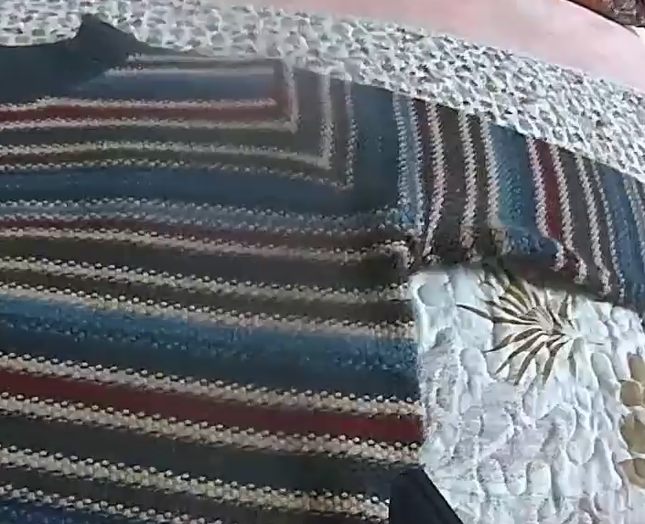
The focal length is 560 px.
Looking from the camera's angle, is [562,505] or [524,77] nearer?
[562,505]

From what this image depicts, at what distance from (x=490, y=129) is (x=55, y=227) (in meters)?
0.334

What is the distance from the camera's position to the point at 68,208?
0.299 metres

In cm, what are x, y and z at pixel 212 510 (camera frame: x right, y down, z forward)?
(-4.3, 10.6, 21.9)

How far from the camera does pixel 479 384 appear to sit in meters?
0.300

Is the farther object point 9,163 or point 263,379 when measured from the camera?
point 9,163

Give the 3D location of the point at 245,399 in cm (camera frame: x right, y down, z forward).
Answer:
(-3.5, 6.4, 25.5)

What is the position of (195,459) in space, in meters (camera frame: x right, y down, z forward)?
(-0.054, 0.087, 0.231)

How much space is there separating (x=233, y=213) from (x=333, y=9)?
1.047 feet

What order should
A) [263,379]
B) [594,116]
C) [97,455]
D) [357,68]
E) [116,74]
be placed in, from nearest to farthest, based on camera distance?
[97,455], [263,379], [116,74], [357,68], [594,116]

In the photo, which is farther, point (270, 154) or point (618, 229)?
point (618, 229)

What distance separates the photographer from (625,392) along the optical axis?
1.051 ft

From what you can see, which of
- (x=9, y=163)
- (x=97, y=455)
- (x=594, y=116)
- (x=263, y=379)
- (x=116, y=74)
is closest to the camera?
(x=97, y=455)

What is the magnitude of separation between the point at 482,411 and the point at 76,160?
0.919 feet

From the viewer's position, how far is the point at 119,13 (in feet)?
1.478

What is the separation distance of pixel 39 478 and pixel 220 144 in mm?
230

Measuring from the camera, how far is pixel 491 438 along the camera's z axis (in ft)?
0.928

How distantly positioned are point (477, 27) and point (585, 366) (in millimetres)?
407

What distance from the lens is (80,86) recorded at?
1.184 feet

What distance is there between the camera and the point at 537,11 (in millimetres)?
670

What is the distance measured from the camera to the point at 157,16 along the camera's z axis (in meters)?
0.459

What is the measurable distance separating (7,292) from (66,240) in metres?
0.045

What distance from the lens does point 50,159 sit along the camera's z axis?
1.041ft
